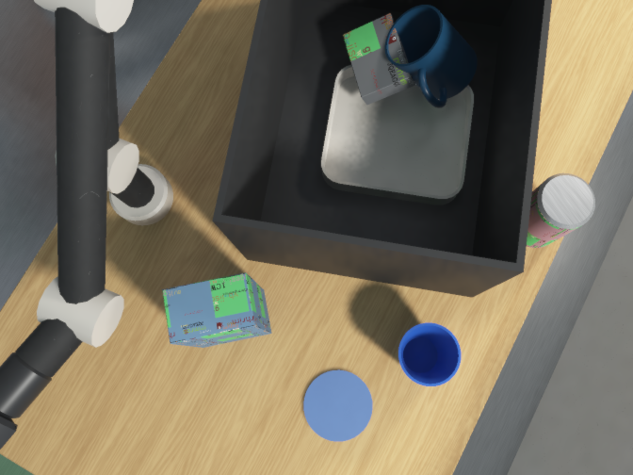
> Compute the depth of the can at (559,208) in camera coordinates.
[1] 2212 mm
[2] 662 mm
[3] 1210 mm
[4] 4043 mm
2
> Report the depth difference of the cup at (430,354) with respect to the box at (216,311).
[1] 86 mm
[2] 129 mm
2
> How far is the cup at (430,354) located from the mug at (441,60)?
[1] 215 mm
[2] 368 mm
2
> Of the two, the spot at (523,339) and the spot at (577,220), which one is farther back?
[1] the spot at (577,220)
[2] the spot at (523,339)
2
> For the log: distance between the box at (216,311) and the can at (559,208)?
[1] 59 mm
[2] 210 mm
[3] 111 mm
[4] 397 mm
4
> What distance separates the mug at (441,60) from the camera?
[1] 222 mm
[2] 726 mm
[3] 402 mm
2
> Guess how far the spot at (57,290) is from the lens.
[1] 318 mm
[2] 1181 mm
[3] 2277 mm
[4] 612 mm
4
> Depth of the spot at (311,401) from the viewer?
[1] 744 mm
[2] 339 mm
1
